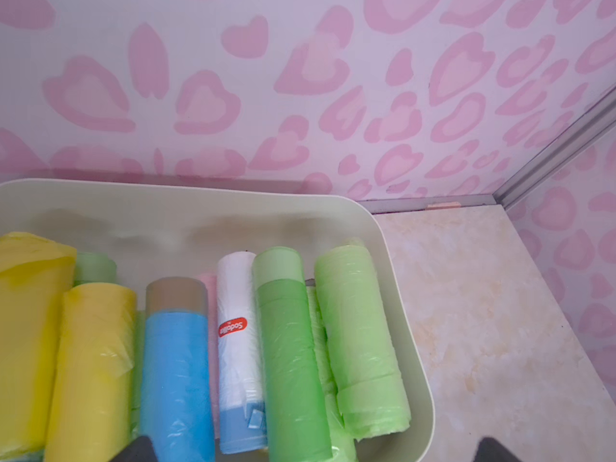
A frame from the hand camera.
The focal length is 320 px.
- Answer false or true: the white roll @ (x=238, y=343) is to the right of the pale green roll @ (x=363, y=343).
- False
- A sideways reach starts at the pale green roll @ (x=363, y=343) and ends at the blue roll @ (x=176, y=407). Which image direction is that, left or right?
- Left
